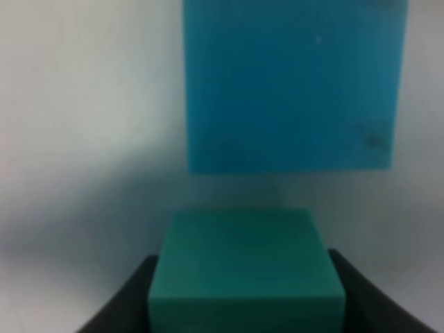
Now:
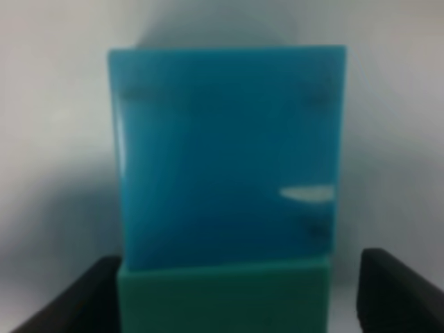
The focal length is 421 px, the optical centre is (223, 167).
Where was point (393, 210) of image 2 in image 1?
out of view
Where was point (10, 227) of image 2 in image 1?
[85, 181]
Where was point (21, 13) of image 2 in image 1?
out of view
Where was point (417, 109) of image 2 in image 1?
out of view
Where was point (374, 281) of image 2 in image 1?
on the gripper
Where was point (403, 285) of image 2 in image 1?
on the gripper
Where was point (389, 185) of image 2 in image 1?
out of view
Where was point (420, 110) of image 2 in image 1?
out of view
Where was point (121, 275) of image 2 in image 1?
on the gripper
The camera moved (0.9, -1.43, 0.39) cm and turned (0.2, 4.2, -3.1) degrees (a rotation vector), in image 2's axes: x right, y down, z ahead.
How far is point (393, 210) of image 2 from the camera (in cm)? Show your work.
Match in image 1: out of view, so can't triangulate
Depth by eye ≈ 11.9 cm
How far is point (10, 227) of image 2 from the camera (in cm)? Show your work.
Match in image 1: (85, 181)
Lens distortion: small
Corrected for the turn = (85, 181) rotated by (-0.2, -4.2, 3.1) degrees = (49, 174)
Disparity in y = 174 - 227 = -53 px
Pixels from centre = 174 - 167 = 7 px
Depth = (focal length · move down - pixels from centre · move ahead) / disparity = (421 · (-1.43) - 7 · 0.39) / (-53) = (-602.03 - 2.73) / (-53) = -604.76 / (-53) = 11.4 cm
